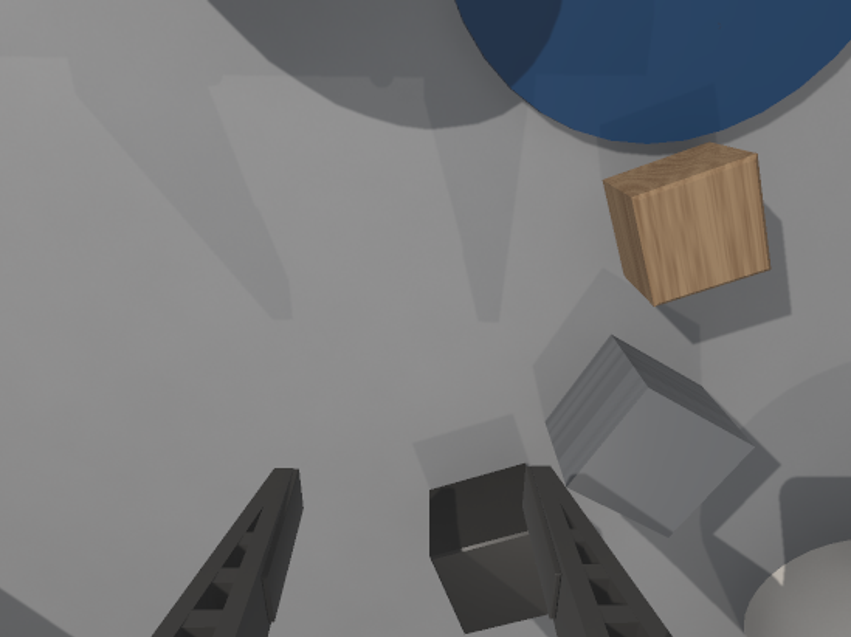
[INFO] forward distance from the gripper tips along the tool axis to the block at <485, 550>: 1.4 centimetres.
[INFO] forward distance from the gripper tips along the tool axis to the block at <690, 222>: 1.9 centimetres.
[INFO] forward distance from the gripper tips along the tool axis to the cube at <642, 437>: 1.3 centimetres.
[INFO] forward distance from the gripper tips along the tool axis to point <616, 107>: 4.0 centimetres.
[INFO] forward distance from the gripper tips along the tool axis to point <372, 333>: 4.5 centimetres.
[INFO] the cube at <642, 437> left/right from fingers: Right by 5.2 centimetres.
